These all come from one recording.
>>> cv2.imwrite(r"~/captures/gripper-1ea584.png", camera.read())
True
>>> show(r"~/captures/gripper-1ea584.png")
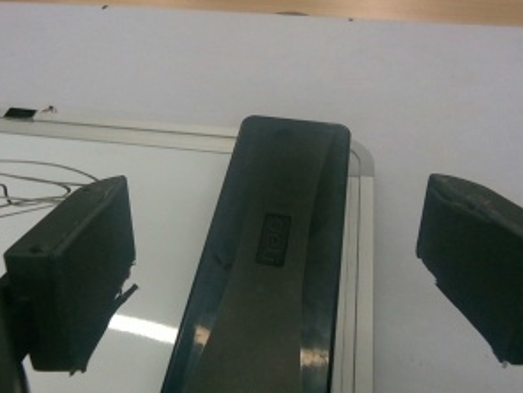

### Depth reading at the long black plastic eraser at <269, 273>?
0.134 meters from the camera.

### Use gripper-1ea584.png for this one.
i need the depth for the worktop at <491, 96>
It's about 0.240 meters away.

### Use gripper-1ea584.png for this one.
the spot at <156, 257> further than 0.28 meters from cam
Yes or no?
No

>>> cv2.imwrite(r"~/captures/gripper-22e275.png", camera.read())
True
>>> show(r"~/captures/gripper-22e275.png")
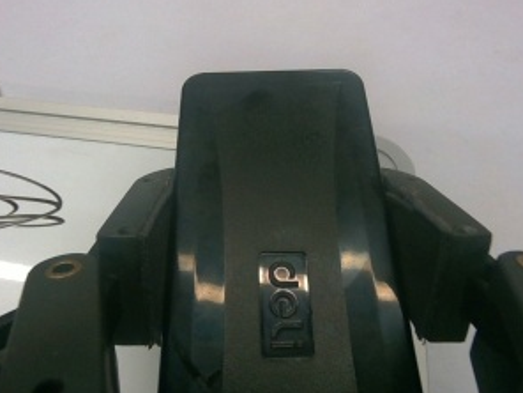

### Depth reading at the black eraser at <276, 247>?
Roughly 0.079 meters from the viewpoint.

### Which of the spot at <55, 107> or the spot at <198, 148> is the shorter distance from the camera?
Pretty sure it's the spot at <198, 148>.

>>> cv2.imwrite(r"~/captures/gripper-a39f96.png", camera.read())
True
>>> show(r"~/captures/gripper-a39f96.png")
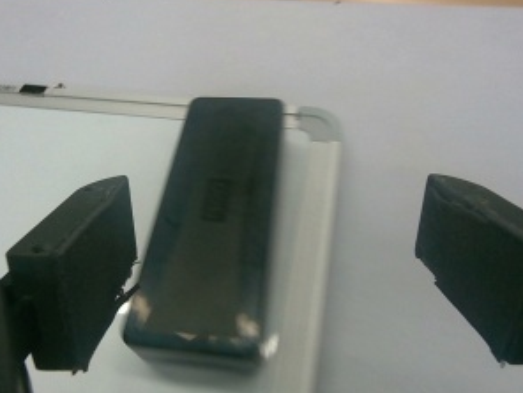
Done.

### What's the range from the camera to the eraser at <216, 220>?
The eraser at <216, 220> sits about 0.160 meters away.

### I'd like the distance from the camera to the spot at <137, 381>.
0.154 meters or so.

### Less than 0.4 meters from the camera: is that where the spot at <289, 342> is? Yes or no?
Yes

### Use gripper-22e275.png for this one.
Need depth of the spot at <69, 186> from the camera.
0.151 meters, roughly.

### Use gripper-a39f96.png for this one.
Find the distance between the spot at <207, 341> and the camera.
About 0.136 meters from the camera.

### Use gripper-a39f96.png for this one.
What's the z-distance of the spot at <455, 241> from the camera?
I'd say 0.088 meters.

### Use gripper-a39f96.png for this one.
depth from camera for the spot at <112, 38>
0.307 meters, roughly.

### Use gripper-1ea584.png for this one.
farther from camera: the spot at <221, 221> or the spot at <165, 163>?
The spot at <165, 163> is the farther one.

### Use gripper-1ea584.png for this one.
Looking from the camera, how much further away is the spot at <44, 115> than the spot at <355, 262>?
That's about 0.057 meters.

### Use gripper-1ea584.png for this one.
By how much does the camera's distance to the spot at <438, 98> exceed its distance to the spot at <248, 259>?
by 0.102 meters

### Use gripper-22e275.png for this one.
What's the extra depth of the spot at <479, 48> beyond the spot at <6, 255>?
Something like 0.072 meters.

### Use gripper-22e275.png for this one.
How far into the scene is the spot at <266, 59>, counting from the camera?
About 0.202 meters.

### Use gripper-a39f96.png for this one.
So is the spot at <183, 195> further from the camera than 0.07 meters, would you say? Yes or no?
Yes

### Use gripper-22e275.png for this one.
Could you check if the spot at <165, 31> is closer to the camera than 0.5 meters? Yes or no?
Yes

